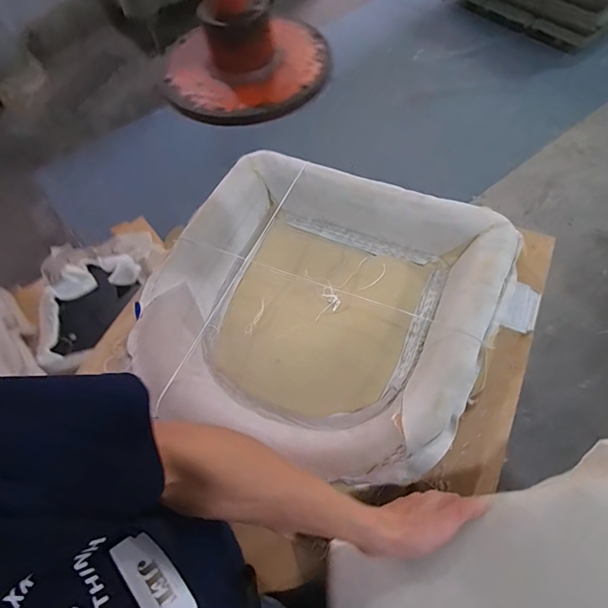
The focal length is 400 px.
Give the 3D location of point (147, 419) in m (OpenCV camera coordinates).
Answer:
(-0.111, 0.082, 0.290)

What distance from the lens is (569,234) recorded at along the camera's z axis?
196.1 cm

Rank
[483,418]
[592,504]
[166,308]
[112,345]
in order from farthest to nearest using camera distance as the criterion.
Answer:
[112,345] → [166,308] → [483,418] → [592,504]

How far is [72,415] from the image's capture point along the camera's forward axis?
251 mm

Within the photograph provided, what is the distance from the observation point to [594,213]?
1985 mm

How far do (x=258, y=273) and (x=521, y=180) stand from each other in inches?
77.45

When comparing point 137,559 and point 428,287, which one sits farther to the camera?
point 428,287

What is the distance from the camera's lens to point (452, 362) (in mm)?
587

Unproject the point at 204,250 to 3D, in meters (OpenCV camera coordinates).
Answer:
(-0.180, -0.096, 0.752)

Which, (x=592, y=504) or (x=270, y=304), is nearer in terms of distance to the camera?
(x=592, y=504)

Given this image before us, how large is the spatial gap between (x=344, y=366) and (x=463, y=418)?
210 millimetres

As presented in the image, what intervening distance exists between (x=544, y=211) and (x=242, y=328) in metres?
1.979

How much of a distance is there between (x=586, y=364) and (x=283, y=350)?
162.0 cm

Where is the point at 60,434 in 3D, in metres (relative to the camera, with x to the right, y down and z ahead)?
(-0.143, 0.077, 0.242)

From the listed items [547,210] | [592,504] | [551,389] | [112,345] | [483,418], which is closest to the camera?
[592,504]

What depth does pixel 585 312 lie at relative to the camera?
1.758 meters

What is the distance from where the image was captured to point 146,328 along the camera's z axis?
0.683m

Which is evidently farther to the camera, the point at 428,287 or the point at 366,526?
the point at 428,287

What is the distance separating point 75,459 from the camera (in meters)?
0.249

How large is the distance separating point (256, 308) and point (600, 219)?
6.749 ft

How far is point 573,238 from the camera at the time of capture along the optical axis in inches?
76.93

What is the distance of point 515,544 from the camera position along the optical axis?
1.259 feet

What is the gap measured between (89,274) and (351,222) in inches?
47.99
